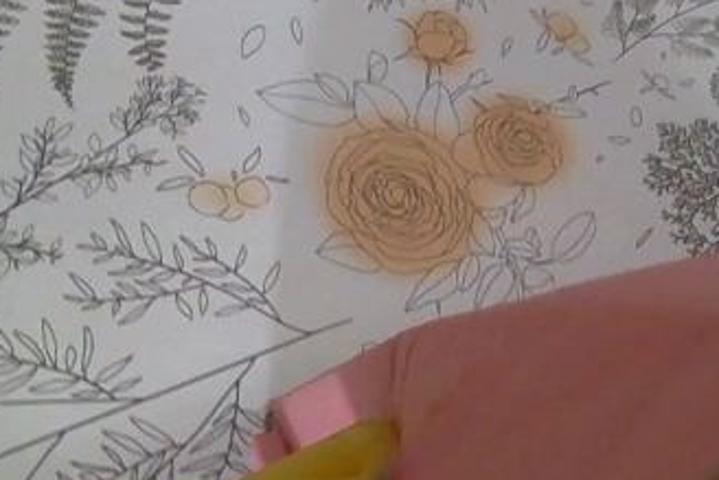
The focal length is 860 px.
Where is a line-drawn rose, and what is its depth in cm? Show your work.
Location: (395, 185)
Edge pixels: (327, 194), (472, 206)
Span in the image = sqrt((472 - 327)**2 + (206 - 194)**2) = 145 px
Actual span ~ 3.8 cm
Depth = focal length * actual span / span in the image = 860 * 3.8 / 145 = 22.5 cm
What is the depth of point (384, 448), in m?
0.08
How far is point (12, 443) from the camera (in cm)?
16.0
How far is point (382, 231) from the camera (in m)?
0.21
